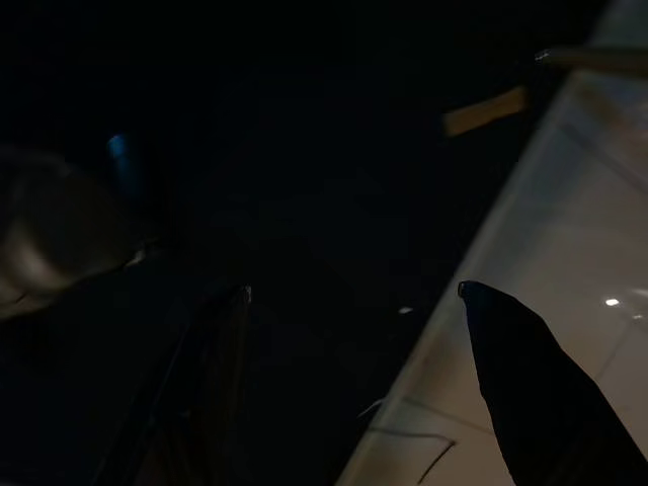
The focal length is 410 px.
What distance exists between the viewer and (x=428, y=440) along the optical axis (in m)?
0.780

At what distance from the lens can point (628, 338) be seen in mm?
843

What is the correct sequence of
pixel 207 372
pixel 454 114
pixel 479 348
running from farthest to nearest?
pixel 454 114 > pixel 479 348 > pixel 207 372

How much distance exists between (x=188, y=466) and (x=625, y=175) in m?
0.957

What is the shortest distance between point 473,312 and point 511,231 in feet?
2.409

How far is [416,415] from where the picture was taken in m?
0.763

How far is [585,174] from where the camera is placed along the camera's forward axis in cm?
77.6

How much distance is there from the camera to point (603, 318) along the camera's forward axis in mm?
835

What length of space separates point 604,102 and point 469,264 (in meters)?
0.387

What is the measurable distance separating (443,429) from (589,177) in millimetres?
555

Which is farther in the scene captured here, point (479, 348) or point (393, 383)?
point (393, 383)

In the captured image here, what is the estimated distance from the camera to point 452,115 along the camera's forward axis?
66.9 cm

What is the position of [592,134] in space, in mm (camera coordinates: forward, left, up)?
(757, -496, 187)

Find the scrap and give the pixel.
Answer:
(486,110)

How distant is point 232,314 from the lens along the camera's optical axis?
9.2 cm

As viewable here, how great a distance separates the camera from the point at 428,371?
749 mm

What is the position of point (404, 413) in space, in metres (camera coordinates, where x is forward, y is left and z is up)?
(0.756, -0.149, -0.328)

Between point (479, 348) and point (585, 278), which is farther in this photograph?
point (585, 278)
